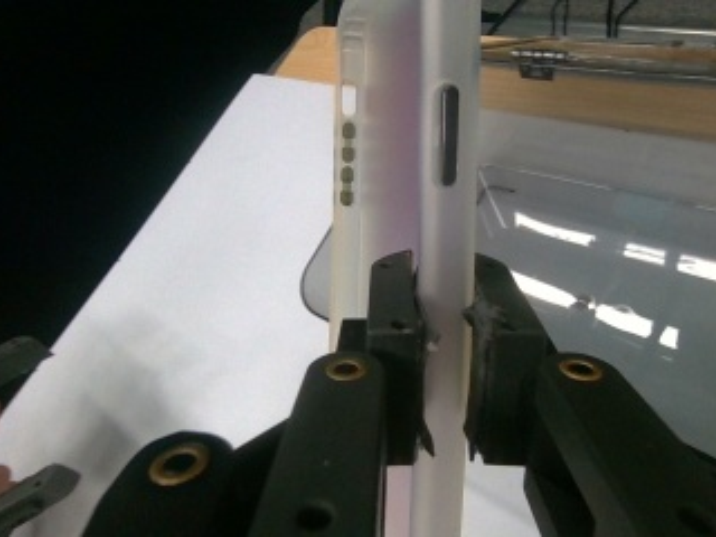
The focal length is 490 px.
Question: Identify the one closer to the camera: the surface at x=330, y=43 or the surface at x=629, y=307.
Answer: From the camera's viewpoint, the closer of the surface at x=330, y=43 and the surface at x=629, y=307 is the surface at x=629, y=307.

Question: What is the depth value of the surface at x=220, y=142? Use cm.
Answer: Looking through the camera, the surface at x=220, y=142 is about 52.1 cm away.

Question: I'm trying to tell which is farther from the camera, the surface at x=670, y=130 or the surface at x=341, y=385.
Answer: Of the surface at x=670, y=130 and the surface at x=341, y=385, the more remote from the camera is the surface at x=670, y=130.

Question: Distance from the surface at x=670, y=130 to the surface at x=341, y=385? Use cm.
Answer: The distance of the surface at x=341, y=385 from the surface at x=670, y=130 is about 33.0 cm.

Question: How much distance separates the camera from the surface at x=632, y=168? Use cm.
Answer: The surface at x=632, y=168 sits 30.4 cm from the camera.

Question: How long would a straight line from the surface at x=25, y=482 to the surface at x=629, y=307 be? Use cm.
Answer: A straight line from the surface at x=25, y=482 to the surface at x=629, y=307 would be 34.5 cm long.

